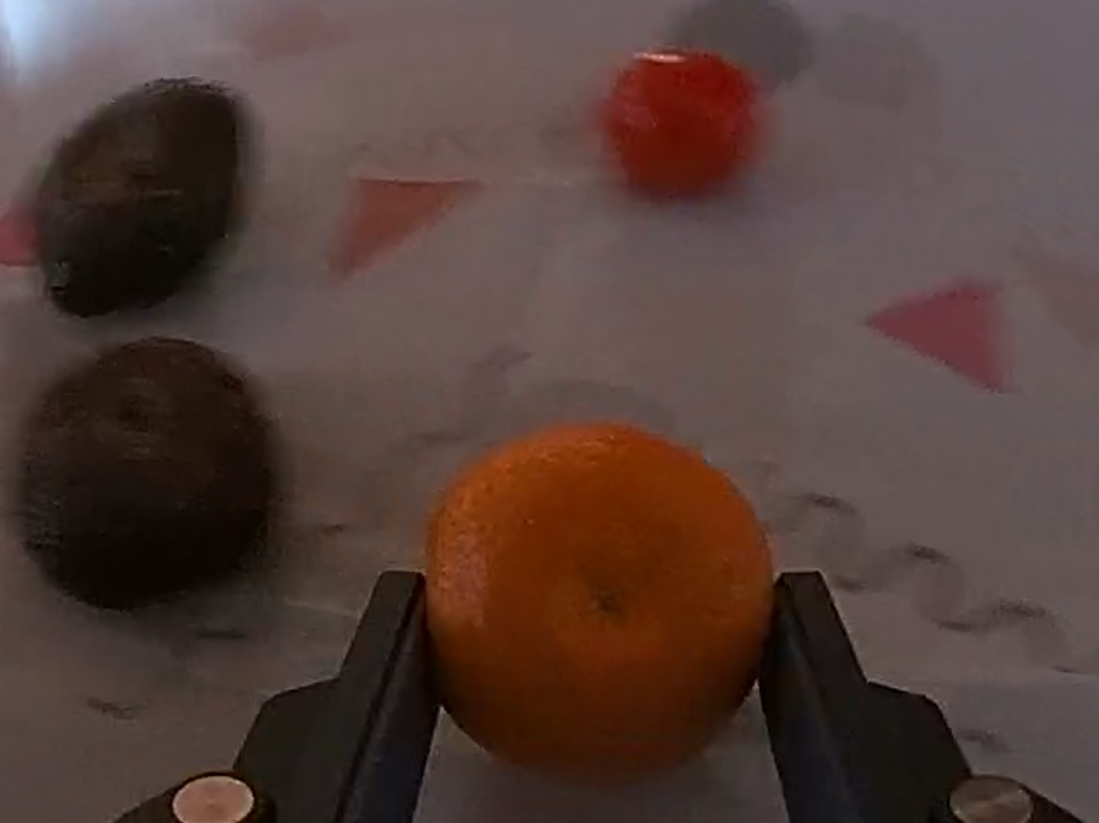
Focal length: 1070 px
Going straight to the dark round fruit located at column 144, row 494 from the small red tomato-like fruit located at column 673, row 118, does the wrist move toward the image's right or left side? left
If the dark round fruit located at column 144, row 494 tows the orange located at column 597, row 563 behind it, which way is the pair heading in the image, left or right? left
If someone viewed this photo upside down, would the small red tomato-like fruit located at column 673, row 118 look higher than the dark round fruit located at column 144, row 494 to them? no
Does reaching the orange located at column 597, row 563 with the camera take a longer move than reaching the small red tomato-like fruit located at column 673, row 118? no
